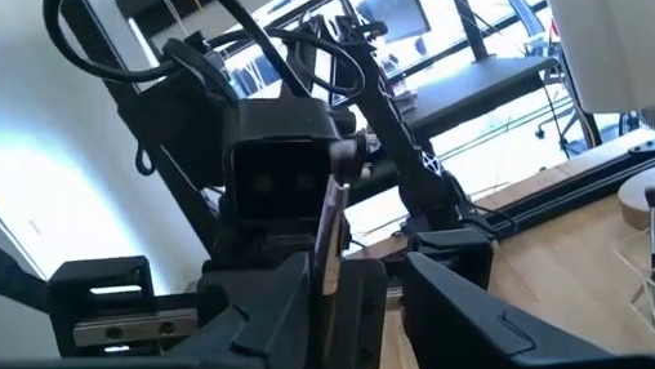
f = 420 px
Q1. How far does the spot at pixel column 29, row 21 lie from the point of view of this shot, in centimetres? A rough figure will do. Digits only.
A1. 316

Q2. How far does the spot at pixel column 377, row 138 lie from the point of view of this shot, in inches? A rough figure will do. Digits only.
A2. 24

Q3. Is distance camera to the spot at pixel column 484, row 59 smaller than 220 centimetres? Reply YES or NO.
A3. YES.

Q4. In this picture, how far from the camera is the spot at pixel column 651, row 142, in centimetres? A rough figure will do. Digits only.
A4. 69

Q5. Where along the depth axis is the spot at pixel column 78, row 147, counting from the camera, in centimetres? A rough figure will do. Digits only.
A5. 314

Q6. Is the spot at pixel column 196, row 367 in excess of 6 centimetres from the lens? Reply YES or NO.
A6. NO.

